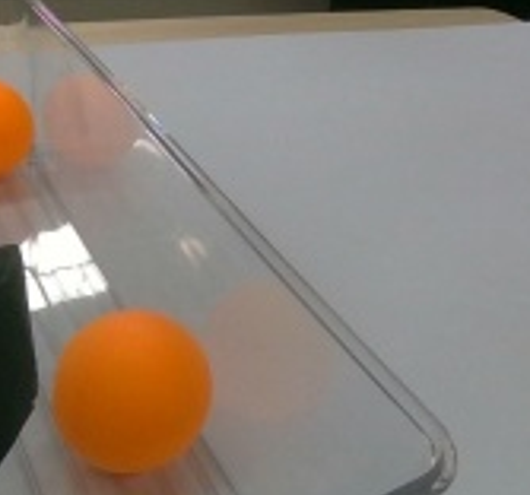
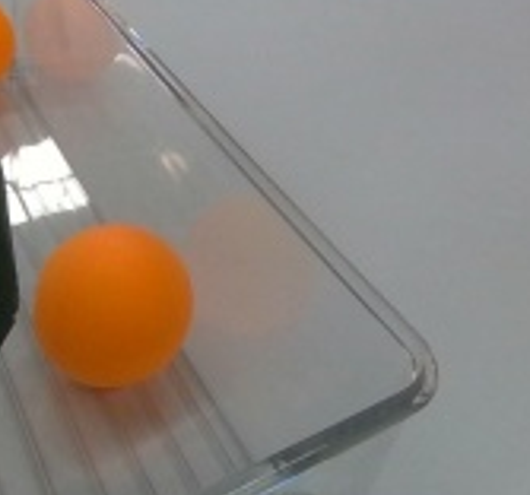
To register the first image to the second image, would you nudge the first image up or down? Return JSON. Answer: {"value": "up"}
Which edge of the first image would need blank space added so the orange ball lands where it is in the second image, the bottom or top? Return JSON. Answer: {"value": "bottom"}
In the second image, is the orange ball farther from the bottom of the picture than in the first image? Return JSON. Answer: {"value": "yes"}
